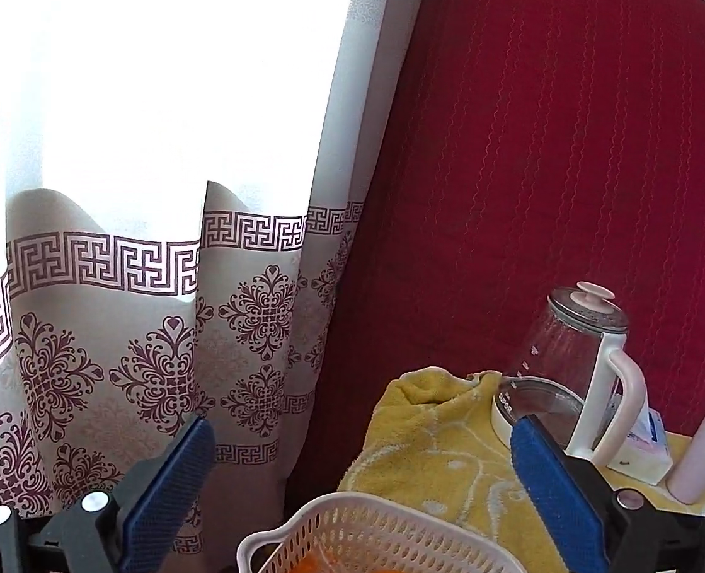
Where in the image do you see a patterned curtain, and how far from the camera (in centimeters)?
(80, 342), 31.3 centimeters

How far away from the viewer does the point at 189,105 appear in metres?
0.289

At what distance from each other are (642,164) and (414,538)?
37.58 inches

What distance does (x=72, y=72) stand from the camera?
0.738 ft

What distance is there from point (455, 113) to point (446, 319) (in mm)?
509

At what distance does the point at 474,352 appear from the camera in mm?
878

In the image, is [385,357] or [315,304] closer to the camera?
[315,304]

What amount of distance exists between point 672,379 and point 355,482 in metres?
0.876

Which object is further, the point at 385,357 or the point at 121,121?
the point at 385,357

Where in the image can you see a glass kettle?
(578, 380)

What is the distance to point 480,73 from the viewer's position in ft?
2.753

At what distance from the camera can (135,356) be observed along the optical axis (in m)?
0.331

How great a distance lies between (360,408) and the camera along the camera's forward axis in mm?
1000

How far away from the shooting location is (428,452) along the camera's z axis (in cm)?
38.2

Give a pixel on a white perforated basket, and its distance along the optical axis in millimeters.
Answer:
(446, 544), 216 millimeters

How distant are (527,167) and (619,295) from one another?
370mm

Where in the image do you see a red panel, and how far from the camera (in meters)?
(616,185), 0.744 meters

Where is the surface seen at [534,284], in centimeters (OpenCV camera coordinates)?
(41.5, -0.9, 81.9)

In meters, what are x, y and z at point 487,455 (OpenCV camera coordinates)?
(0.154, 0.191, 0.394)

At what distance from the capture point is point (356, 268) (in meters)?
0.974

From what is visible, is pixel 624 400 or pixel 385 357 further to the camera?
pixel 385 357
